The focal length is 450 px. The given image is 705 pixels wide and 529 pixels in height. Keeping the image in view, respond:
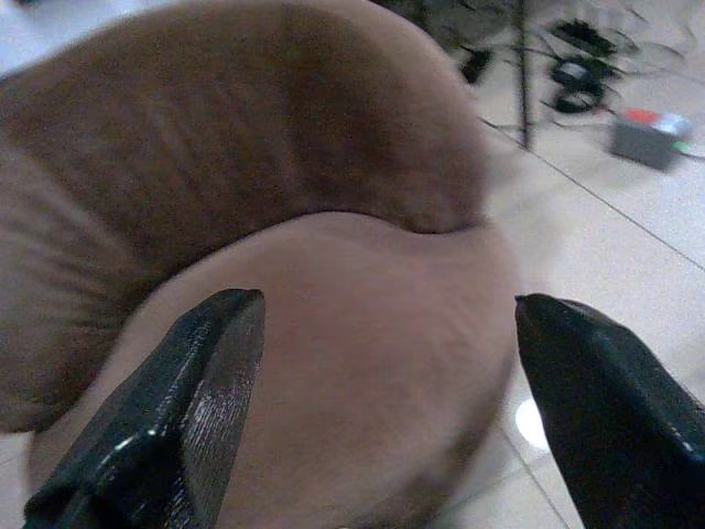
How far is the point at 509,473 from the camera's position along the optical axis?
79.2cm

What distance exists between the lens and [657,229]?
39.33 inches

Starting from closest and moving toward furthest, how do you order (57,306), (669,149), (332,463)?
(332,463) → (57,306) → (669,149)

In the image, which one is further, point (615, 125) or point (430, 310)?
point (615, 125)

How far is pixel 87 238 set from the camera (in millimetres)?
710

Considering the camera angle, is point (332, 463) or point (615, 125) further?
point (615, 125)

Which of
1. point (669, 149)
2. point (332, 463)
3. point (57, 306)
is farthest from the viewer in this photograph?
point (669, 149)

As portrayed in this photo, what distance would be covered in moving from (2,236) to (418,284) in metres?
0.59

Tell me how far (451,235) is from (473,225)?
36 mm

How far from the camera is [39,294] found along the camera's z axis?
0.65 m

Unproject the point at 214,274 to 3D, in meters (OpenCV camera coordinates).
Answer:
(-0.253, 0.020, 0.801)

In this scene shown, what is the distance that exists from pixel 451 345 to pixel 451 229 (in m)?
0.19

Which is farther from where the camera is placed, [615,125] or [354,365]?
[615,125]

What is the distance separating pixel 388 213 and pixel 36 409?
23.18 inches

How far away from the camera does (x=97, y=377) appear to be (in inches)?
27.72

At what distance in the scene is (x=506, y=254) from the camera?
67.1 centimetres

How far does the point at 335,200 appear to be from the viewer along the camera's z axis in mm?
788

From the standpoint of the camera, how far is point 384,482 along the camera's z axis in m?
0.50

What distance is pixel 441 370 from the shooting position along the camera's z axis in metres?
0.55

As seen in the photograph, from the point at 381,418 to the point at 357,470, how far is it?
63 millimetres

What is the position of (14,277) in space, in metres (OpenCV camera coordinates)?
(-0.485, 0.019, 0.633)

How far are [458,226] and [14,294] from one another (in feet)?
2.12

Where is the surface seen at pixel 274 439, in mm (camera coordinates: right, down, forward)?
(-98, 212, 541)
